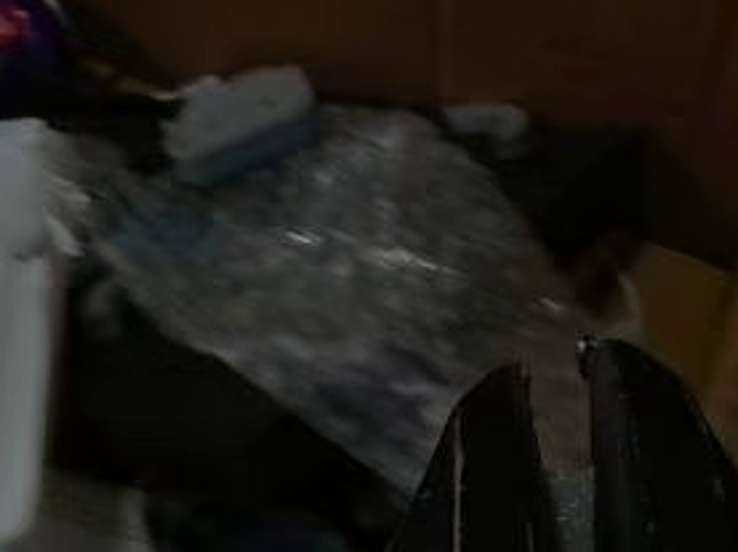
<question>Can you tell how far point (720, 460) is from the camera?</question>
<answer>3.4 inches</answer>
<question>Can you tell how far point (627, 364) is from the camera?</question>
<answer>3.8 inches</answer>
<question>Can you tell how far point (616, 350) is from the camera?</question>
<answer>3.9 inches</answer>
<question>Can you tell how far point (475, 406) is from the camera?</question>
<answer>3.7 inches</answer>
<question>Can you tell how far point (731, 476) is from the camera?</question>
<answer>3.4 inches</answer>
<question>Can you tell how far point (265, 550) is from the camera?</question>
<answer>10.6 inches</answer>
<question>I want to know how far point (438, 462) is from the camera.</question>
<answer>3.6 inches</answer>
